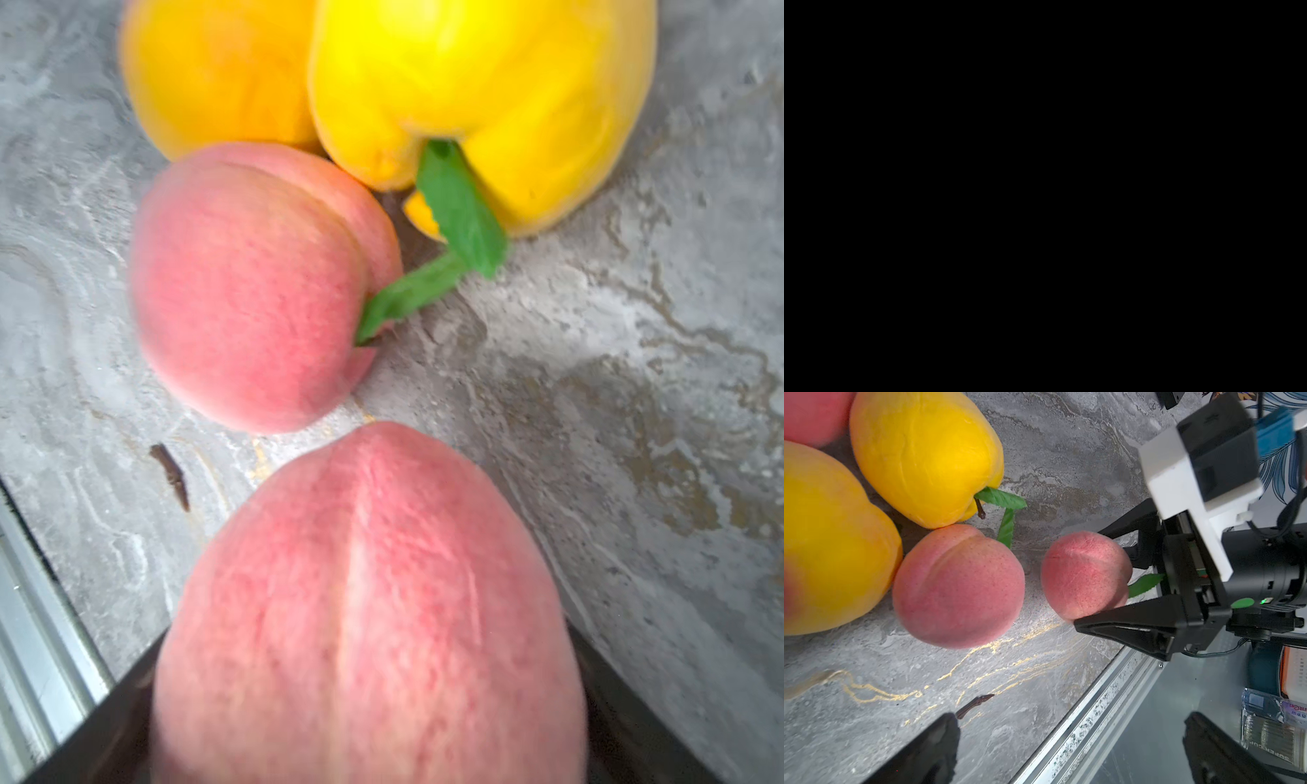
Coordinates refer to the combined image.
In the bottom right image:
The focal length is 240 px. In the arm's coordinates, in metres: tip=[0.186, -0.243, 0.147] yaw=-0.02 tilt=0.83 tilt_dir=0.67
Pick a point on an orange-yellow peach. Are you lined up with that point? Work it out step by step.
Orange-yellow peach: pixel (802, 538)
Going straight down, the gripper lands at: (968, 658)
Gap right in the picture: about -0.084 m
Gap up in the picture: about 0.070 m
Picture right, in the arm's axes = (cos(yaw), sin(yaw)) = (cos(-0.02), sin(-0.02)) = (1.000, -0.020)
Picture up, in the arm's axes = (-sin(yaw), cos(yaw)) = (0.020, 1.000)
Move = gap right * picture right + gap up * picture up = -0.084 * (1.000, -0.020) + 0.070 * (0.020, 1.000) = (-0.083, 0.072) m
Target = tip + move = (0.186, -0.243) + (-0.083, 0.072) = (0.103, -0.171) m
Length of the move = sqrt((-0.083)^2 + 0.072^2) = 0.110 m
Lined up (within 0.02 m)? 0.110 >= 0.02, so no
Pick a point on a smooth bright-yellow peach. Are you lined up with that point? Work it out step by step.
Smooth bright-yellow peach: pixel (927, 454)
Going straight down, the gripper lands at: (968, 658)
Gap right in the picture: about -0.042 m
Gap up in the picture: about 0.116 m
Picture right, in the arm's axes = (cos(yaw), sin(yaw)) = (cos(-0.02), sin(-0.02)) = (1.000, -0.020)
Picture up, in the arm's axes = (-sin(yaw), cos(yaw)) = (0.020, 1.000)
Move = gap right * picture right + gap up * picture up = -0.042 * (1.000, -0.020) + 0.116 * (0.020, 1.000) = (-0.040, 0.117) m
Target = tip + move = (0.186, -0.243) + (-0.040, 0.117) = (0.146, -0.126) m
Length of the move = sqrt((-0.040)^2 + 0.117^2) = 0.124 m
Lined up (within 0.02 m)? 0.124 >= 0.02, so no
